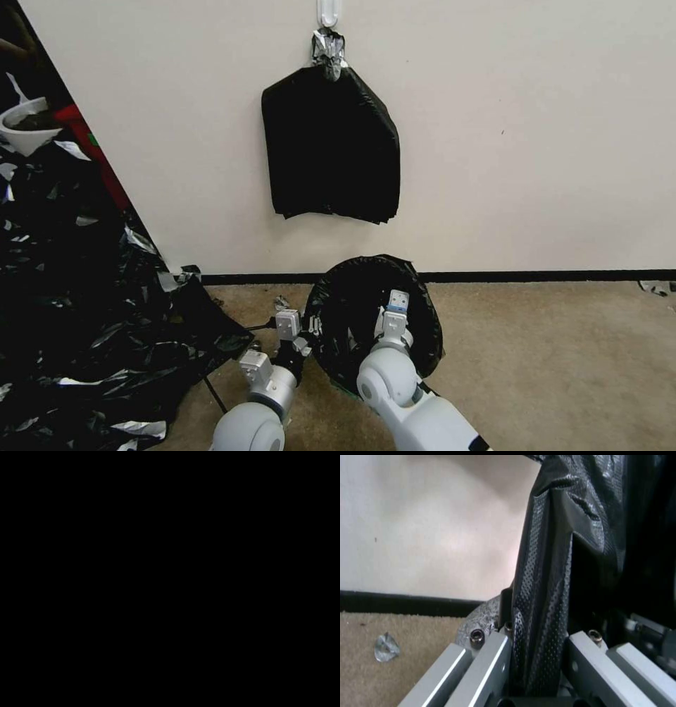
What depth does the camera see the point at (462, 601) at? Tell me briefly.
Estimated at 19.3 inches.

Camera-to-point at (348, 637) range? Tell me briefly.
It's about 15.3 inches away.

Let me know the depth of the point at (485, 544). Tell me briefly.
Roughly 16.8 inches.

